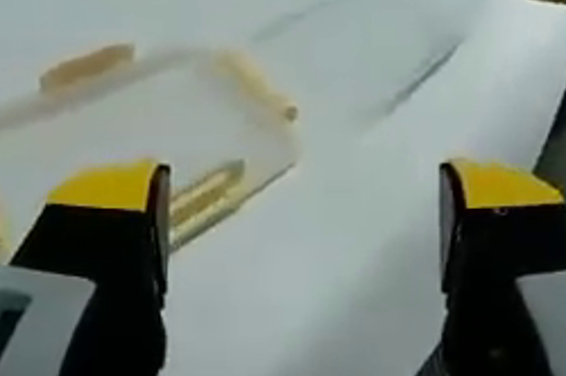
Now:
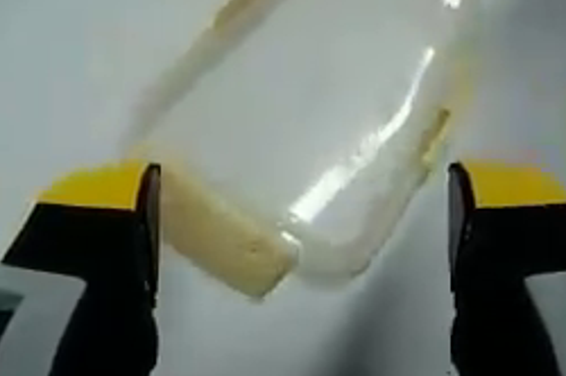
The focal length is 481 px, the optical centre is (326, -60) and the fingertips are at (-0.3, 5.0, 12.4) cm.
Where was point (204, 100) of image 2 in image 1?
[19, 140]
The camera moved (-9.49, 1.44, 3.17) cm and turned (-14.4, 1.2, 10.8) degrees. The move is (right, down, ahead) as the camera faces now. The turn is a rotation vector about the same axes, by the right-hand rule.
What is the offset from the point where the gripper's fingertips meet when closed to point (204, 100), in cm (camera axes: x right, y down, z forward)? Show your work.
Same point in image 1: (19, 140)
Lens distortion: too large to triangulate
Depth ≈ 18.8 cm
Right of the camera ≈ -5.1 cm
Down from the camera ≈ 6.7 cm
From the fingertips = (right, down, depth) − fingertips = (-5.1, 6.7, 18.8) − (-0.3, 5.0, 12.4) = (-4.8, 1.7, 6.4) cm
Would the fingertips close on that exact spot? no
